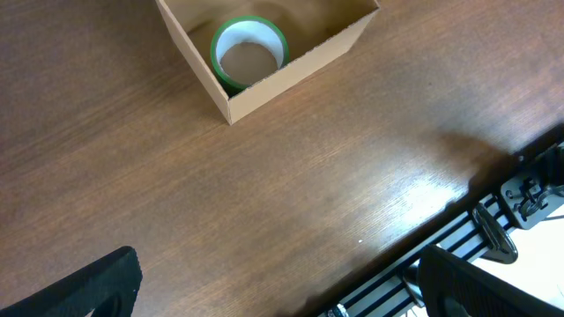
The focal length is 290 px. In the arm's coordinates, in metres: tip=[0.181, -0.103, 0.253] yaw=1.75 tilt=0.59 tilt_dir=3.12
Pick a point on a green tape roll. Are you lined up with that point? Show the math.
Green tape roll: pixel (249, 29)
Going straight down, the gripper lands at: (254, 211)
Error right in the image ≈ -0.011 m
Error up in the image ≈ 0.220 m
Image right, in the arm's axes = (cos(yaw), sin(yaw)) = (cos(1.75), sin(1.75)) = (-0.178, 0.984)
Image up, in the arm's axes = (-sin(yaw), cos(yaw)) = (-0.984, -0.178)
Move = error right · image right + error up · image up = -0.011 · (-0.178, 0.984) + 0.220 · (-0.984, -0.178) = (-0.215, -0.050) m
Target = tip + move = (0.181, -0.103) + (-0.215, -0.050) = (-0.034, -0.153) m
Length of the move = √((-0.215)² + (-0.050)²) = 0.221 m
Lined up (within 0.02 m)? 0.221 ≥ 0.02, so no
